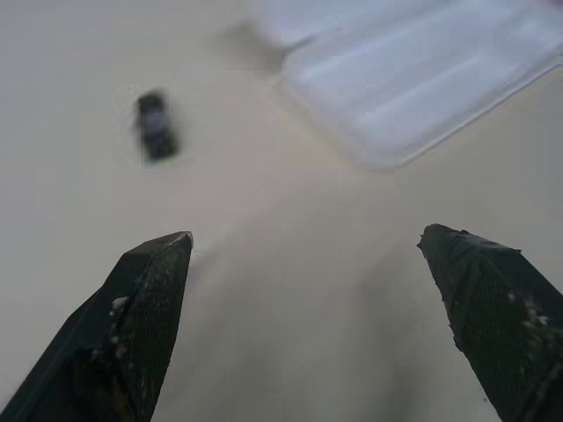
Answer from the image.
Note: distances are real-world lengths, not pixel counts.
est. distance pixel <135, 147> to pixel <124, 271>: 11.4 cm.
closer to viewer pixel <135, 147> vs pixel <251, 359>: Pixel <251, 359>.
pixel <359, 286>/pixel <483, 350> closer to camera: Pixel <483, 350>.
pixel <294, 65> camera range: 20.8 cm.
